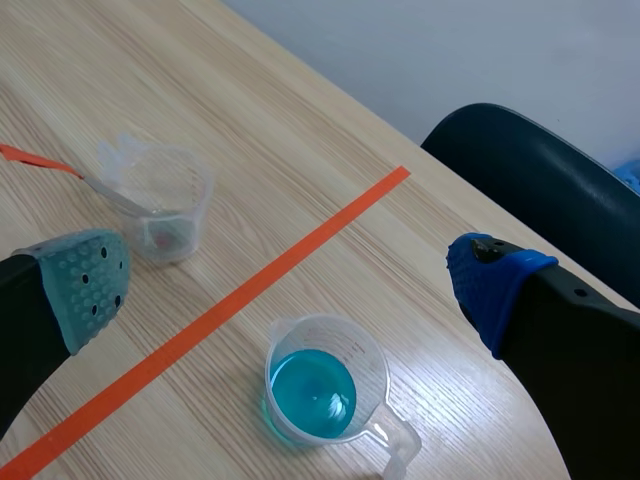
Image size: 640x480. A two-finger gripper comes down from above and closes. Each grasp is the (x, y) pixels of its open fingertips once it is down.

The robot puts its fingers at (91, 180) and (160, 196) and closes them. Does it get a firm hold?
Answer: Yes

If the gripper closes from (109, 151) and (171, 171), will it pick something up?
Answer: No

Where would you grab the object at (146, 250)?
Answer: [[128, 250], [153, 201]]

